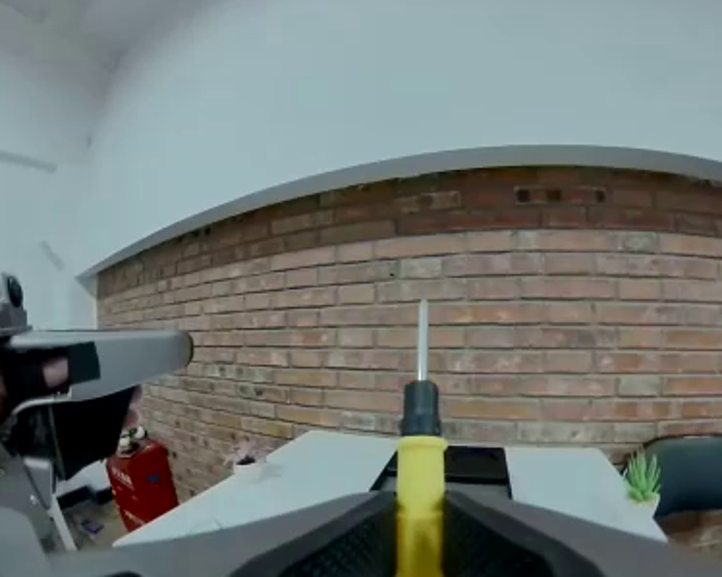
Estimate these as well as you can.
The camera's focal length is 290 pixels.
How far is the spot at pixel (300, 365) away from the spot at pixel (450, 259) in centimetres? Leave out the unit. 52.4
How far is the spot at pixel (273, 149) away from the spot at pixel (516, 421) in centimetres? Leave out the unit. 94.8
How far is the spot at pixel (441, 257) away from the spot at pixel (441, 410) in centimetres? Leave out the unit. 38.3
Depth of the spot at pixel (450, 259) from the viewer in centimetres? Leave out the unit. 69.4
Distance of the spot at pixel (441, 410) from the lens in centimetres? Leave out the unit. 65.7
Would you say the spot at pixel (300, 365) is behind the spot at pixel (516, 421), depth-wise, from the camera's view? yes
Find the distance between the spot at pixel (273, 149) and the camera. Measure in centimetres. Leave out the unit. 79.7
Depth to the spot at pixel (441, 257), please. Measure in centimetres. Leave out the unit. 70.5
